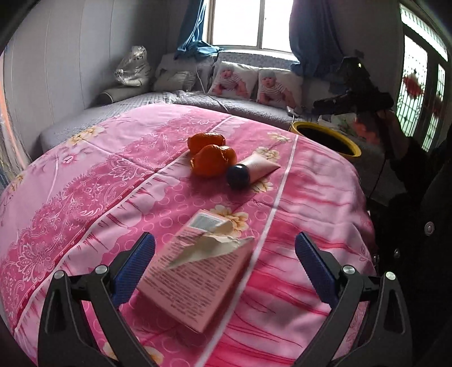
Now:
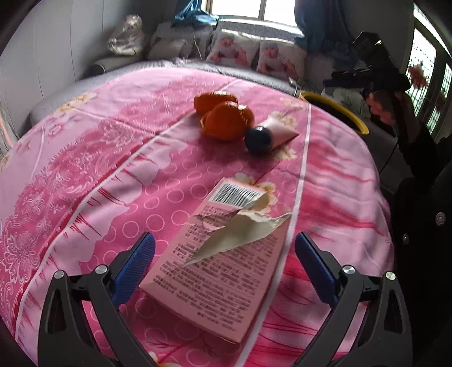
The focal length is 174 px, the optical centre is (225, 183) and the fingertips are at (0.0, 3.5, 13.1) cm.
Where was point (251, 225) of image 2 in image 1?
[215, 244]
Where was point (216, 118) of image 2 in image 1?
[202, 158]
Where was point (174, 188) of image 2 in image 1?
[166, 216]
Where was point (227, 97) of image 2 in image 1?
[216, 137]
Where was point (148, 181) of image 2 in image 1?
[146, 210]
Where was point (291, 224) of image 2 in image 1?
[258, 246]
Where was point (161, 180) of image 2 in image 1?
[156, 210]
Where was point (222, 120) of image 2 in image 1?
[207, 160]
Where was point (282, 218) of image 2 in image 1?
[245, 240]
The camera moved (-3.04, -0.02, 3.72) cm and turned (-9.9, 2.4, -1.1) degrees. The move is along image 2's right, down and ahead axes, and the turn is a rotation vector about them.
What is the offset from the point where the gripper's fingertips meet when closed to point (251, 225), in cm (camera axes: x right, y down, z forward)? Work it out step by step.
In image 1: (215, 244)
Lens distortion: small
Without the rotation = (215, 244) rotated by (9.9, -2.4, 1.1) degrees = (207, 212)
Disparity in x = 207 - 251 = -44 px
Pixels from centre = 207 - 225 = -18 px
Depth = (focal length * move right - pixels from centre * move ahead) / disparity = (174 * (-3.04) - (-18) * 3.72) / (-44) = (-528.96 - (-66.96)) / (-44) = -462 / (-44) = 10.5 cm
Right of the camera = (x - centre x) * depth / focal length = (251 - 225) * 10.5 / 174 = 1.6 cm
Down from the camera = (y - centre y) * depth / focal length = (225 - 183) * 10.5 / 174 = 2.5 cm
Offset = (right, down, depth) - fingertips = (1.6, 2.5, 10.5) - (0.0, 3.5, 13.1) = (1.6, -1.0, -2.6) cm
If I closed now, would that point be between the fingertips? maybe
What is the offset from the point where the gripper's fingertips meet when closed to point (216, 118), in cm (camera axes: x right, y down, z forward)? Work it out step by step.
In image 1: (202, 158)
Lens distortion: small
Without the rotation = (202, 158) rotated by (9.9, -2.4, 1.1) degrees = (194, 125)
Disparity in x = 194 - 216 = -22 px
Pixels from centre = 194 - 225 = -31 px
Depth = (focal length * move right - pixels from centre * move ahead) / disparity = (174 * (-3.04) - (-31) * 3.72) / (-22) = (-528.96 - (-115.32)) / (-22) = -413.64 / (-22) = 18.8 cm
Right of the camera ≈ -1.0 cm
Down from the camera ≈ -7.4 cm
Offset = (right, down, depth) - fingertips = (-1.0, -7.4, 18.8) - (0.0, 3.5, 13.1) = (-1.0, -10.9, 5.7) cm
If I closed now, would that point be between the fingertips? no
